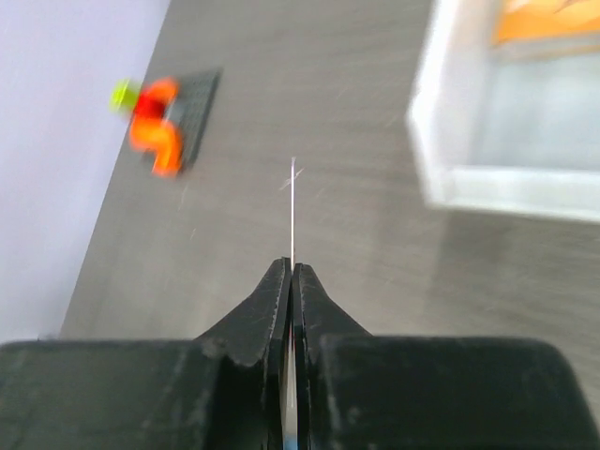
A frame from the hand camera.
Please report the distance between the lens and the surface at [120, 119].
73.6 cm
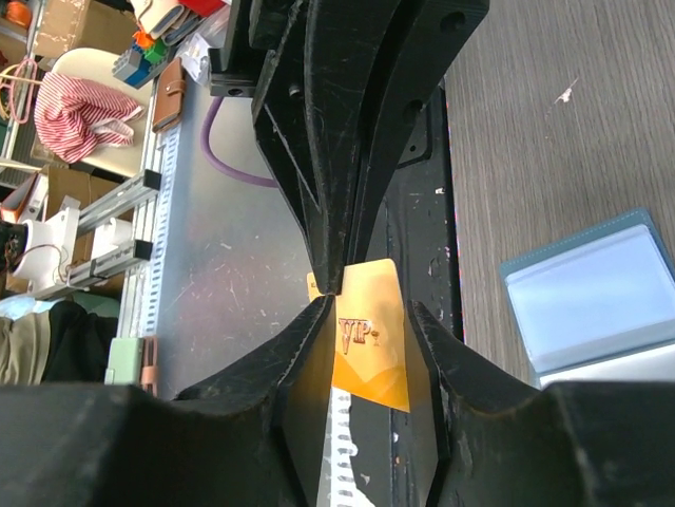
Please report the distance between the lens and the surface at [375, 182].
16.5 cm
